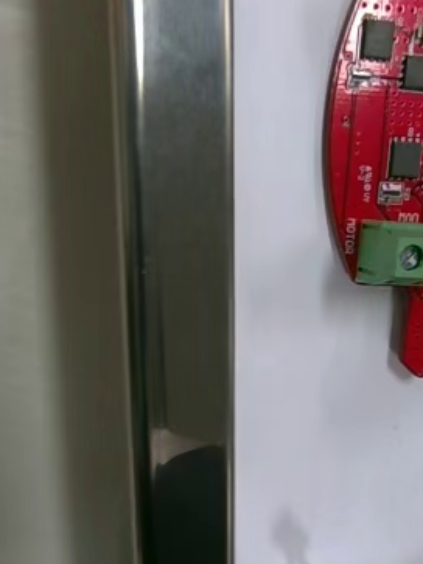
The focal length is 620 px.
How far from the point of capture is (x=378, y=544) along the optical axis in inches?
5.64

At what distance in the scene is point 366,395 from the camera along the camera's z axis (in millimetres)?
139

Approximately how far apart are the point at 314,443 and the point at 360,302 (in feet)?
0.109

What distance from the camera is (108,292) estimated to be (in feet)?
0.398

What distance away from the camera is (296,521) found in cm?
13.7

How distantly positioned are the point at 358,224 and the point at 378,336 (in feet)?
0.085

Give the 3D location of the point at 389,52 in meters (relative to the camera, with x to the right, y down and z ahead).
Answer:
(0.036, -0.046, 0.129)

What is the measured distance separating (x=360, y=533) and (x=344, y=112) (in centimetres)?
9.5

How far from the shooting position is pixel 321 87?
0.129 metres

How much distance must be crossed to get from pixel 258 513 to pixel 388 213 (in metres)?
0.072

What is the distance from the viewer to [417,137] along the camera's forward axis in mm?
134

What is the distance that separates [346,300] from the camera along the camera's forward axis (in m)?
0.135

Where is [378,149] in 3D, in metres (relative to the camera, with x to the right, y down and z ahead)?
(0.035, -0.027, 0.132)

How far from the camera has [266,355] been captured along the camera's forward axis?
131mm

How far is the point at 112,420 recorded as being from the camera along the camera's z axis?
4.86 inches

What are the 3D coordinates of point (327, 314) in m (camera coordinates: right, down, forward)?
(0.025, 0.007, 0.134)

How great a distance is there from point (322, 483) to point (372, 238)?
2.22 inches

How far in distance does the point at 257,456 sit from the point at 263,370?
0.019 m
